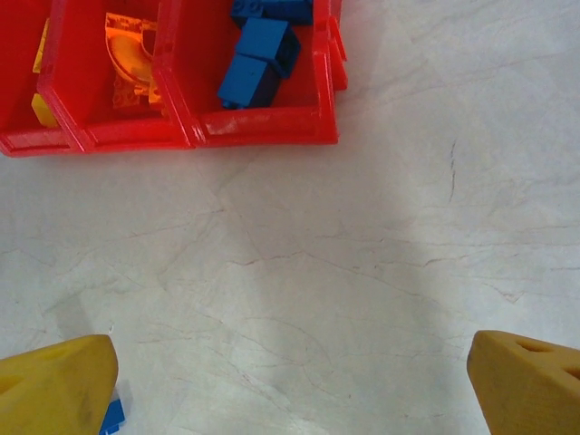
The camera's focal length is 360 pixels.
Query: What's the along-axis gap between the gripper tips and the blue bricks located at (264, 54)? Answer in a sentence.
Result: Looking down the gripper's axis, the fingertips are behind the blue bricks located at (264, 54) by 23.5 centimeters.
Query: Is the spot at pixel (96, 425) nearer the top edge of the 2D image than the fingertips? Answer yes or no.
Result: No.
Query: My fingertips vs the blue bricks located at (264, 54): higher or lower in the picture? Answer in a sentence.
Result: The fingertips are lower in the picture.
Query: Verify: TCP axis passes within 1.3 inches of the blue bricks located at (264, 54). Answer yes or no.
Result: no
